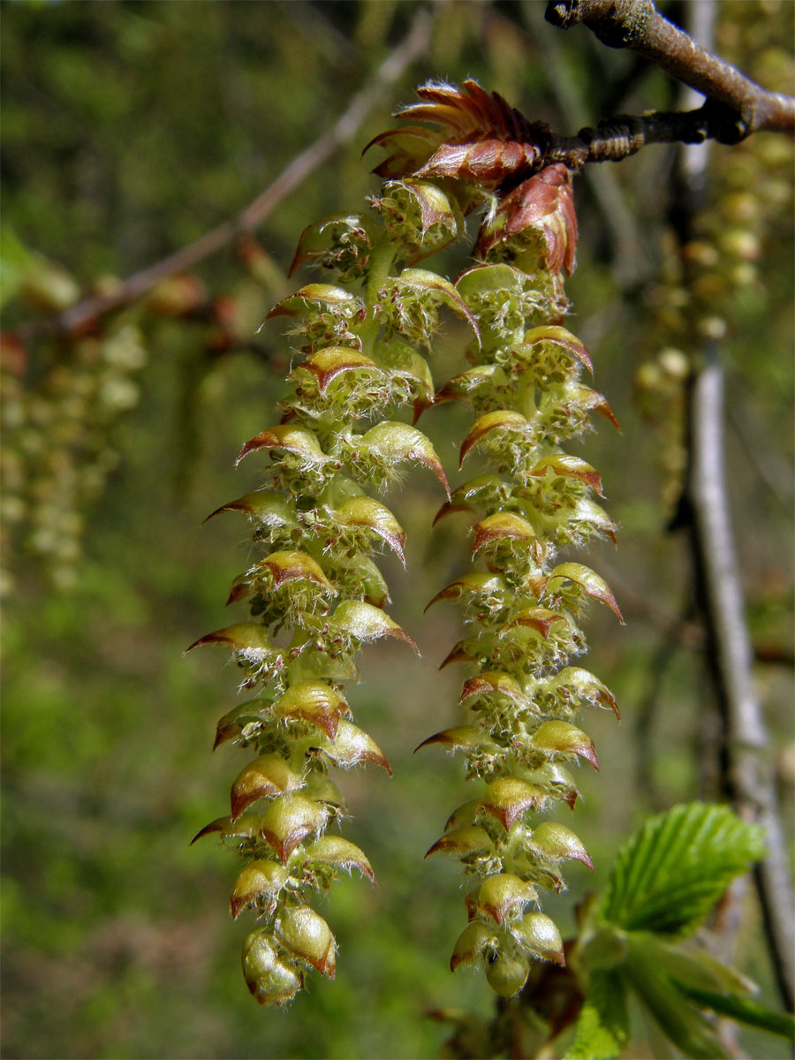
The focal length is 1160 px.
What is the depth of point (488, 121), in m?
0.062
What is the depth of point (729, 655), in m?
0.120
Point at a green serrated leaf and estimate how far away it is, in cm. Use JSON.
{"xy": [677, 868], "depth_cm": 8.1}
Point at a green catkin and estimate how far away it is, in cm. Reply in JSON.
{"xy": [351, 520], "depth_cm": 5.8}
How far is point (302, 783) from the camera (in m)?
0.057
